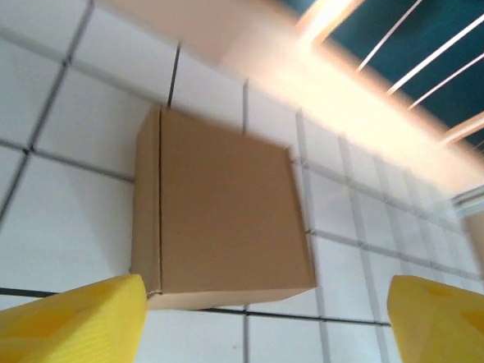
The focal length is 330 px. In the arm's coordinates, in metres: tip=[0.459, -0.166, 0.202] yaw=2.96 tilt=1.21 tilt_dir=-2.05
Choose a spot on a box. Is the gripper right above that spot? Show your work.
Box: pixel (219, 238)
Spot straight below the gripper: (87, 358)
Gap right in the picture ≈ 0.058 m
Gap up in the picture ≈ 0.083 m
Picture right, in the arm's axes = (cos(yaw), sin(yaw)) = (cos(2.96), sin(2.96)) = (-0.984, 0.181)
Picture up, in the arm's axes = (-sin(yaw), cos(yaw)) = (-0.181, -0.984)
Move = gap right × picture right + gap up × picture up = 0.058 × (-0.984, 0.181) + 0.083 × (-0.181, -0.984) = (-0.072, -0.071) m
New position = tip + move = (0.459, -0.166) + (-0.072, -0.071) = (0.387, -0.237) m
Distance to move = √((-0.072)² + (-0.071)²) = 0.101 m
Lined up (within 0.02 m)? 0.101 ≥ 0.02, so no
